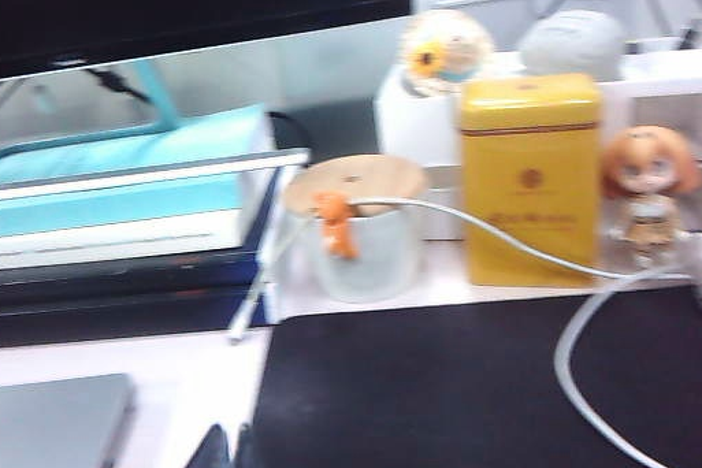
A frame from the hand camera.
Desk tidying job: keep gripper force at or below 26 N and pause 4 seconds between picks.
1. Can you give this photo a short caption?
Cluttered desk with trinkets and a cable
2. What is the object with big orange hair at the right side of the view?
A small chibi-style figurine
3. Could you estimate how far the yellow tin at (531, 175) is from the fingertips of the gripper? No need to be exact.
0.34 meters from the fingertips.
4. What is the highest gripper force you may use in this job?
You may use a gripper force of up to 26 N.
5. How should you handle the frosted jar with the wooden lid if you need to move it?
Grip it gently around the body rather than by the lid, and move the cable clear first.
